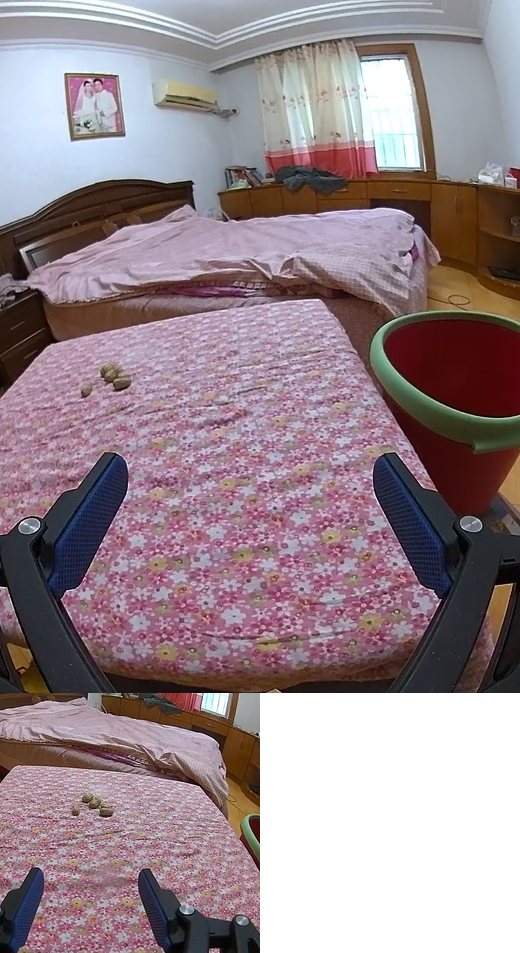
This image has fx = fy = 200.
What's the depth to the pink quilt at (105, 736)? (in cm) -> approx. 107.0 cm
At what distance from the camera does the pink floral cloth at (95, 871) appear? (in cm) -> approx. 25.8 cm
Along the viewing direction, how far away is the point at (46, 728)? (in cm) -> approx. 121.5 cm
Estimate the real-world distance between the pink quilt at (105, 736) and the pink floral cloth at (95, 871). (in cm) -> approx. 99.5 cm
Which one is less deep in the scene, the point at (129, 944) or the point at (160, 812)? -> the point at (129, 944)
